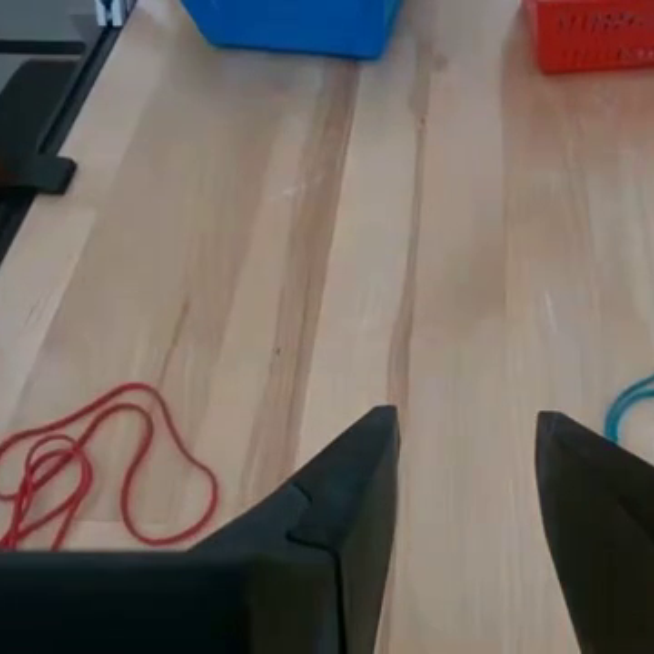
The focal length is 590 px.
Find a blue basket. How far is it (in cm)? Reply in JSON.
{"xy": [338, 28], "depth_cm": 37.9}
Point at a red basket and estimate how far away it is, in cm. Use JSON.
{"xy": [593, 35], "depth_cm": 35.6}
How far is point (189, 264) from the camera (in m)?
0.319
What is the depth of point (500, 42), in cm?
40.4
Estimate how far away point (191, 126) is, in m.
0.374
